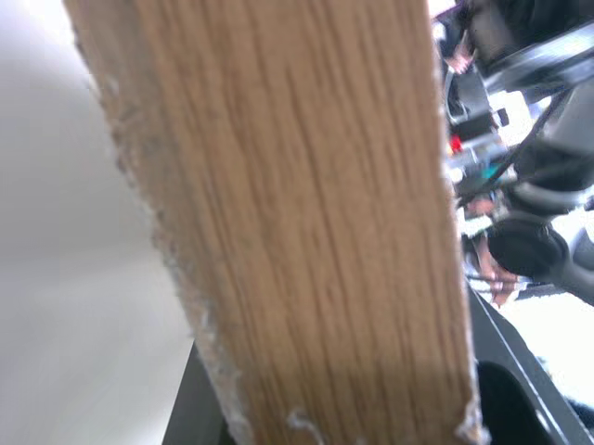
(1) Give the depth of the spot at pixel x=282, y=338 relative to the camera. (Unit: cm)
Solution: 5.4
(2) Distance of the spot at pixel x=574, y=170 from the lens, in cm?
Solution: 27.1
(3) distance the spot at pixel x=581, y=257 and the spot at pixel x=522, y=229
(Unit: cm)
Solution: 5.6
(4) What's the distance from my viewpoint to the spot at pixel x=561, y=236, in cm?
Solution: 30.6
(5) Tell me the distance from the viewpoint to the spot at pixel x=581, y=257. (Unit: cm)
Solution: 31.1
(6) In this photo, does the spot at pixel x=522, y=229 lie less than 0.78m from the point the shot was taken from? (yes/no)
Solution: yes
